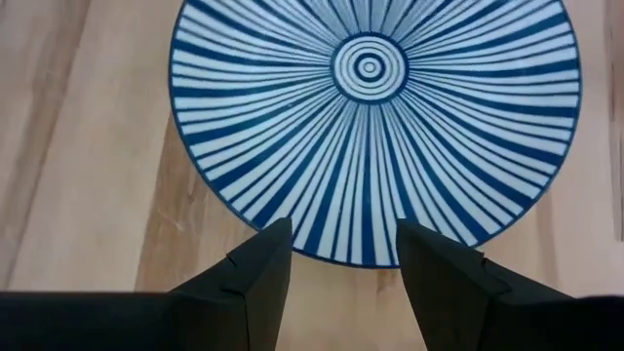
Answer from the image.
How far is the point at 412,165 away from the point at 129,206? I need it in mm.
About 163 mm.
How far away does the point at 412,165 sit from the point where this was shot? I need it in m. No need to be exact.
The depth is 0.17 m.
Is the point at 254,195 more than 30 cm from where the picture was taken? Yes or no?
no
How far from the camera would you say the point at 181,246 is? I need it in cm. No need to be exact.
The camera is 18 cm from the point at 181,246.
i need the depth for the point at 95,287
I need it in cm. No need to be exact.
Close to 18 cm.
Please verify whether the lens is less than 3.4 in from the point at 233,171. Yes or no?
no
